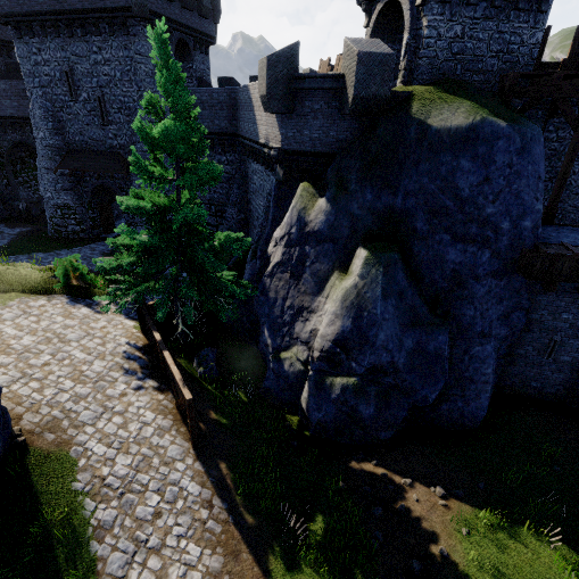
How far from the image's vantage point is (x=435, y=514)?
9.78 meters

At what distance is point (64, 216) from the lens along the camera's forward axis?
28.3m

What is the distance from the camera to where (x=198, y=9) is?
2747 cm

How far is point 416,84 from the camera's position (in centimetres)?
1398

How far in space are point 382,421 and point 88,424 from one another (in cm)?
900

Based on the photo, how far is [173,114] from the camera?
38.9ft

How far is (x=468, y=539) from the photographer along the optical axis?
9.20m

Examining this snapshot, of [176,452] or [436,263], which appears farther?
[436,263]

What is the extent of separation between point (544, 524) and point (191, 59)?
3353 cm

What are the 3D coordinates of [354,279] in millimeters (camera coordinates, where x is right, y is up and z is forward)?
(2101, 304, 12025)

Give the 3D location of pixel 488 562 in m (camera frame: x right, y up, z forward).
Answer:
(4.88, -6.72, 8.72)

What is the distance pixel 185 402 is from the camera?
9495mm

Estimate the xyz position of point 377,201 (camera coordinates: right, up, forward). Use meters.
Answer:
(2.98, 2.96, 12.79)

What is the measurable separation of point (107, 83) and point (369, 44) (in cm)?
1943

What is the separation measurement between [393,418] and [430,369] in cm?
201

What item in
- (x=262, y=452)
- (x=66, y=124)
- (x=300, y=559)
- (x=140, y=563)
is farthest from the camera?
(x=66, y=124)

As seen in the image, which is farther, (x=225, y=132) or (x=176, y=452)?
(x=225, y=132)

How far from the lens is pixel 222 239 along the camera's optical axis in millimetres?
13477

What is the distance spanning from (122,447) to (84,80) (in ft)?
82.5

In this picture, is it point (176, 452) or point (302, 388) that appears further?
point (302, 388)

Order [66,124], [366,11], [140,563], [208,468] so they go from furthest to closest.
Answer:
[66,124], [366,11], [208,468], [140,563]

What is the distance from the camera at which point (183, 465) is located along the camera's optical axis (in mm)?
9684

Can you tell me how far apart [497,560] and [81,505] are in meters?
10.3
